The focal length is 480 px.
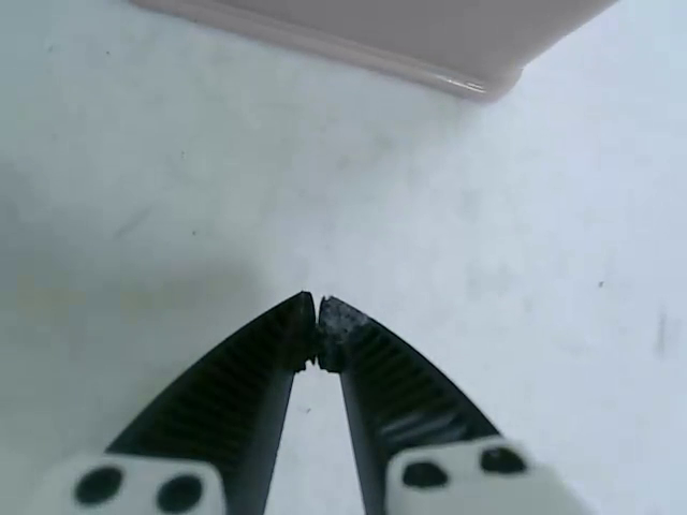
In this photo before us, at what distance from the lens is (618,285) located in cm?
19.0

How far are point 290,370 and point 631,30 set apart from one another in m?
0.218

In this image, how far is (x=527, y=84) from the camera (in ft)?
0.645

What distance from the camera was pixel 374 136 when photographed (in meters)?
0.173

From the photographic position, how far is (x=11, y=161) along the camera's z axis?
0.463 ft

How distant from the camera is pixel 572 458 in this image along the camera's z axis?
172 mm

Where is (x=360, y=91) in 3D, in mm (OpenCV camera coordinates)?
(2, -59, 173)

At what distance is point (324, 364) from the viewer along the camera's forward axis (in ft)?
0.394

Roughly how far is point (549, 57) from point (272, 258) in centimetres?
14.4

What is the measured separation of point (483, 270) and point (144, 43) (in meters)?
0.138

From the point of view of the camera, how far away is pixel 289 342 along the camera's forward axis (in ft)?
0.373

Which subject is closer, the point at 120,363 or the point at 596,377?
the point at 120,363

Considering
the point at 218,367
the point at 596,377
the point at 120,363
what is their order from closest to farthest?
the point at 218,367
the point at 120,363
the point at 596,377

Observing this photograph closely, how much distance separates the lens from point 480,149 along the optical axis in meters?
0.184

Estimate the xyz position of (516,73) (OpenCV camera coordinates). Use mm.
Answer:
(61, -69, 182)

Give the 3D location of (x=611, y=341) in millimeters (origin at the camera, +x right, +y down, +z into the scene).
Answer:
(97, 32, 185)

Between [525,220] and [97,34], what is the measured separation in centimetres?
16.0

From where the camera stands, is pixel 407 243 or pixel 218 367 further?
pixel 407 243

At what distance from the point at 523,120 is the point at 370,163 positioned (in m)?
0.068

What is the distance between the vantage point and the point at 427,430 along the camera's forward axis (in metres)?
0.088

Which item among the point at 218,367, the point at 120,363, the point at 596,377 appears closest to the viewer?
the point at 218,367

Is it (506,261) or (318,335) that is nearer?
(318,335)

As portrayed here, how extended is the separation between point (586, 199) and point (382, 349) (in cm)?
12.8
